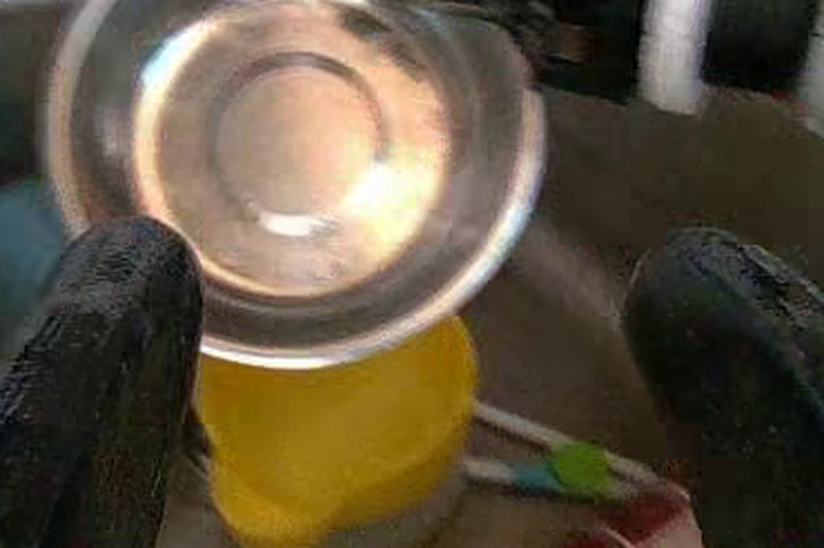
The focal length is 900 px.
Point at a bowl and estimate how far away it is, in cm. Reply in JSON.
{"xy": [295, 132], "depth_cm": 28.4}
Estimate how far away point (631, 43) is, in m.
0.221
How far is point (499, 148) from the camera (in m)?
0.257
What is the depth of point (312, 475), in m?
0.303
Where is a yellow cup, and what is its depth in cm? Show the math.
Location: (328, 426)
Edge pixels: (210, 465), (467, 425)
Span in pixels = √((467 − 210)² + (465 − 425)²) = 260 px
Real span ≈ 9.1 cm
Distance = focal length × real span / span in pixels = 900 × 9.1 / 260 = 31.5 cm
